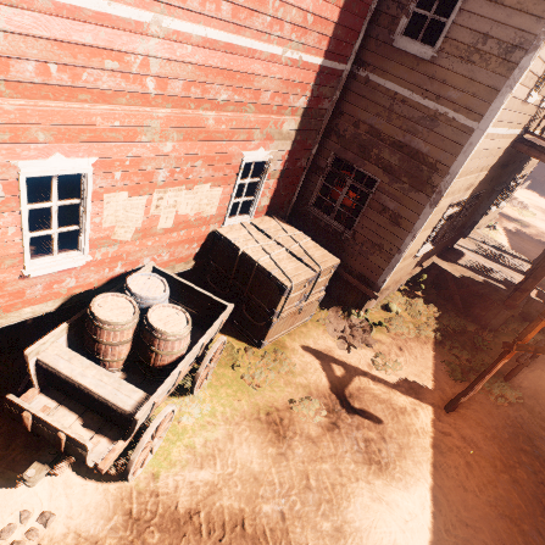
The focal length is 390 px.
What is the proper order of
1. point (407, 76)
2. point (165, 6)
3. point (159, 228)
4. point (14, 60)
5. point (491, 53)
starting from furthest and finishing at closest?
point (407, 76)
point (491, 53)
point (159, 228)
point (165, 6)
point (14, 60)

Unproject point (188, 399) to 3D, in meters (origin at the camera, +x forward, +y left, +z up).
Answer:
(6.52, 1.48, -2.23)

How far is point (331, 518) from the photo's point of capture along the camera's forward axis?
5754 millimetres

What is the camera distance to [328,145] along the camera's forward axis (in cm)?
981

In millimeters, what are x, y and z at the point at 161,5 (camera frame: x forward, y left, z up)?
(4935, 1336, 3121)

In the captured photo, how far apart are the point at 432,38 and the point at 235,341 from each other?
24.6ft

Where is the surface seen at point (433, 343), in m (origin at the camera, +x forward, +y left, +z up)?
(10.88, -4.41, -2.01)

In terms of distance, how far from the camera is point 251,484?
18.9 ft

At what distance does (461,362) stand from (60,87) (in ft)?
34.6

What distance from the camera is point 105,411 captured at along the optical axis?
470cm

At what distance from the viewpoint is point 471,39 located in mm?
7699

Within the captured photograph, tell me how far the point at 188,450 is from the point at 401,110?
7.81 meters

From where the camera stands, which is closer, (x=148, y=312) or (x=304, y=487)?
(x=148, y=312)

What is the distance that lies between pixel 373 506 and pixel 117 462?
13.7 feet

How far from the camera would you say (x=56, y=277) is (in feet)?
19.2

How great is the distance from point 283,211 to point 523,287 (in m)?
7.44

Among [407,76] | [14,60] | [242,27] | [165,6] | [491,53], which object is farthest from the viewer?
[407,76]

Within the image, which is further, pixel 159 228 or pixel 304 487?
pixel 159 228

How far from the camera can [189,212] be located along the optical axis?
7339 mm

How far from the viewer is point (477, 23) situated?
24.9 ft

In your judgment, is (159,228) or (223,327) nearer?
(159,228)

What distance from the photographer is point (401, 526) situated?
6.08m

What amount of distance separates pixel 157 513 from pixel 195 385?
1.92 meters
